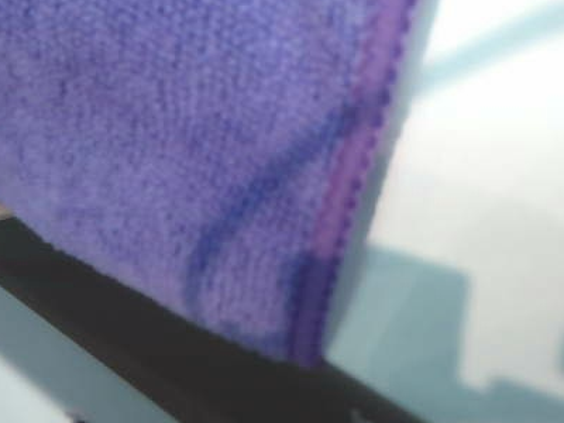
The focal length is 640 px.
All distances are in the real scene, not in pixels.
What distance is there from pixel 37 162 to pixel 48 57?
2.4 cm

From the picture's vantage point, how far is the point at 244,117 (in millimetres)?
99

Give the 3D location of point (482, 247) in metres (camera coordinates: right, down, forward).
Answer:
(0.027, 0.005, 0.088)

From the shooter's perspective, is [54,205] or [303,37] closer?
[303,37]

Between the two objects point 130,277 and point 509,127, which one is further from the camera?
point 130,277

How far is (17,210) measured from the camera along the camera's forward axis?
14.2cm

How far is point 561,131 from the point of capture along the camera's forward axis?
77 mm

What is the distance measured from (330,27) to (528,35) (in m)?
0.025

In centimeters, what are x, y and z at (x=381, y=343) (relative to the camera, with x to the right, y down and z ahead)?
(1.6, 2.1, 10.3)

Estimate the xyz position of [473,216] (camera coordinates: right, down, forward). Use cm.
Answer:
(2.6, 0.1, 8.7)

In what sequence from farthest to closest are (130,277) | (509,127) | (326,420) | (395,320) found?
(326,420), (130,277), (395,320), (509,127)

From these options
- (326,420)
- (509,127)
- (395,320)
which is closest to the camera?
(509,127)

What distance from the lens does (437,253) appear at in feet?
0.301

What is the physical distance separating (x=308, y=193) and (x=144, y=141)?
0.033 metres

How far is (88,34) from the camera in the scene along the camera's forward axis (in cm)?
11.0

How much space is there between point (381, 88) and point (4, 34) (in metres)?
0.076

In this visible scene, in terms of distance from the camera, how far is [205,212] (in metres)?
0.109

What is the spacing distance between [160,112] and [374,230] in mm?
41

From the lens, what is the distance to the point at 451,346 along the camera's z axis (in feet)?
0.316

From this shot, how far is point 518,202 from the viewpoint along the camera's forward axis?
8.3 cm

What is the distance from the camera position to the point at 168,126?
10.8cm

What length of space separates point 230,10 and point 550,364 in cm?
6.8

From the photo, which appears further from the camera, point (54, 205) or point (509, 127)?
point (54, 205)
